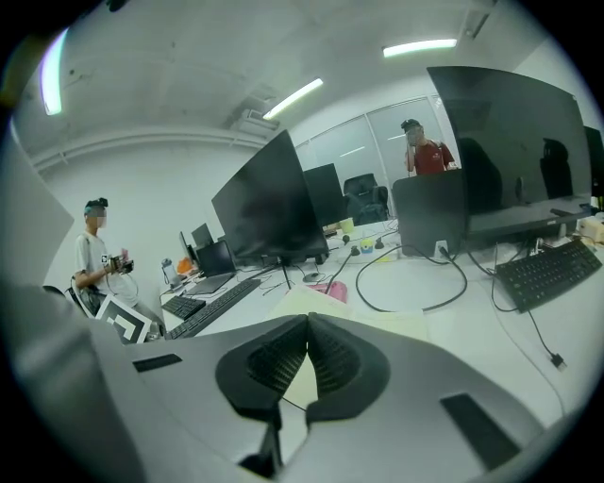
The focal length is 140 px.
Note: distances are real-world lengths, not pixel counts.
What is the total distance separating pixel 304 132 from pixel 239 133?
58.34 inches

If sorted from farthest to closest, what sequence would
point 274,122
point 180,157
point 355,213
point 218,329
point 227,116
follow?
point 274,122 > point 227,116 > point 180,157 > point 355,213 > point 218,329

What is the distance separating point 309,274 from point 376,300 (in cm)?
28.3

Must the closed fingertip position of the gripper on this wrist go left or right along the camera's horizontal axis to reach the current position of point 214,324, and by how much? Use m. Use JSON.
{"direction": "left", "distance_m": 0.292}

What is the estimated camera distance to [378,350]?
2.02 inches

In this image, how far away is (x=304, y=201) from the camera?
1.283 feet

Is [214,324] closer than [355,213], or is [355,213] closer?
[214,324]

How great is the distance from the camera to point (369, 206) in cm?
130.4

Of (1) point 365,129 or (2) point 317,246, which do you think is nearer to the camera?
(2) point 317,246

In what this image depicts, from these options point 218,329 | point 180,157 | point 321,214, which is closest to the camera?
point 218,329

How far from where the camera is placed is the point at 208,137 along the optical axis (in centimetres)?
213.2

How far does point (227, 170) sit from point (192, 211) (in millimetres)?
1296

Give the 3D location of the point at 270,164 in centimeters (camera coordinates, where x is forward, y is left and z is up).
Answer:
(40.4, 10.4, 23.6)

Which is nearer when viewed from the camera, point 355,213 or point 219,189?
point 355,213

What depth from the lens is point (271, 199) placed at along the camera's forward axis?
0.458m

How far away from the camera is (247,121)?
244.4 centimetres

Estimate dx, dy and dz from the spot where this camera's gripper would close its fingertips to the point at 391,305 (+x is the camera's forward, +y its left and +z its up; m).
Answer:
(0.171, -0.201, -0.090)

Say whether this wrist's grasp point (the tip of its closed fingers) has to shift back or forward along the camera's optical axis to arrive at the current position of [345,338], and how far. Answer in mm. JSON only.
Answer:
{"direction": "back", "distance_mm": 41}

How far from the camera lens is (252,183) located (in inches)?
18.90

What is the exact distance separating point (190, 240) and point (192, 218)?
39.7 centimetres

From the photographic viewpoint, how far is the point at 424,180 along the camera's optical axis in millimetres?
311

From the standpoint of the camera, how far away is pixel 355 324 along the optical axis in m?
0.079

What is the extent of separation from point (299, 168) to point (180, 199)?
280.8cm

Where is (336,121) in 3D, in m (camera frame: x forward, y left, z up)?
(2.416, -0.665, 2.483)

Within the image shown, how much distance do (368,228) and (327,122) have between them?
289.4 centimetres

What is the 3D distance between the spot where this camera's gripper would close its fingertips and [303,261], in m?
0.577

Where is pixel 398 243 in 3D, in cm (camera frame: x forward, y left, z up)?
(54.5, -40.1, -1.1)
